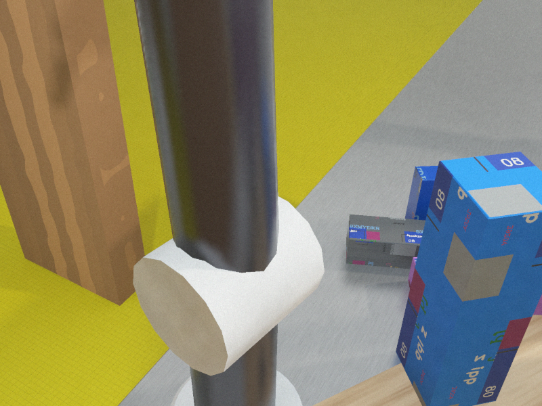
Distance, the box near (473, 279) to the point at (287, 354)?
[A] 12.8 inches
[B] 19.5 inches
[C] 29.9 inches
[D] 8.4 inches
[D]
Distance, the point at (467, 266) to the point at (42, 53)?
[A] 28.7 inches
[B] 48.1 inches
[B]
Distance, the point at (540, 290) to the point at (480, 296)?
[A] 0.6 inches
[B] 1.0 inches
[C] 2.0 inches
[C]
Distance, the point at (426, 252) to the point at (177, 121)?
[A] 4.3 inches
[B] 2.8 inches
[C] 10.2 inches
[D] 6.6 inches
[C]
